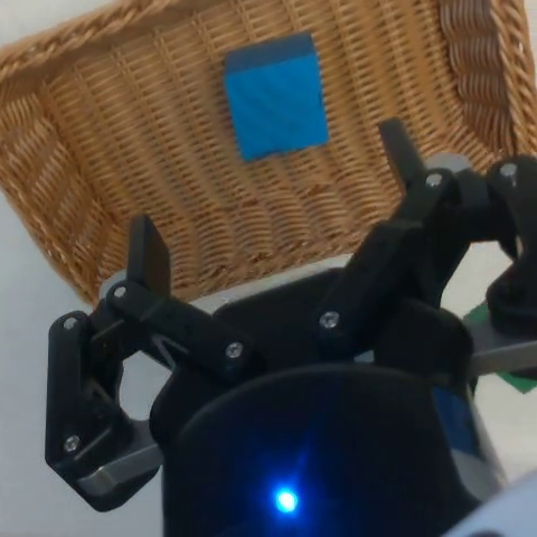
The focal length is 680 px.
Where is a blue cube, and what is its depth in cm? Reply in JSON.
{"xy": [273, 77], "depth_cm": 36.5}
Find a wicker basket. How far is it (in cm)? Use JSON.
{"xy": [96, 120], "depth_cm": 44.0}
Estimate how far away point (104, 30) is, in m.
0.356
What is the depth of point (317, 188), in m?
0.455
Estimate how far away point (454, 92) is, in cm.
41.7
